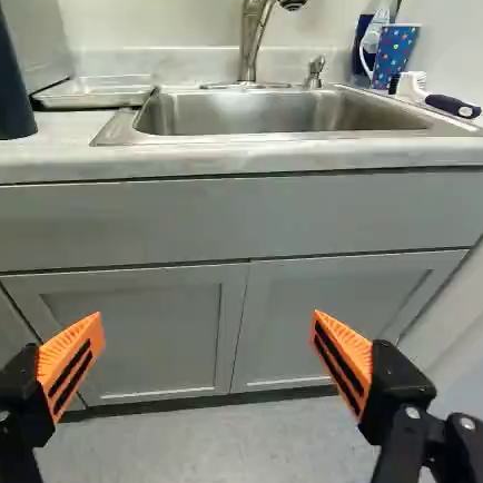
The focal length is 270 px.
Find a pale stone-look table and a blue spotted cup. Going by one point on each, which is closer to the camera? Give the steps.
Pale stone-look table: at (56, 149), depth ≈ 36.7 cm
Blue spotted cup: at (395, 55), depth ≈ 67.0 cm
Depths: 36.7 < 67.0
Closer to the camera: pale stone-look table
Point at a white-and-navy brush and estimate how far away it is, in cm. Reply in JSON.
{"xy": [453, 106], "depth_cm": 50.9}
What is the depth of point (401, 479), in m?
0.084
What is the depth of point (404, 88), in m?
0.658
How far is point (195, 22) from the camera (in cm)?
73.9
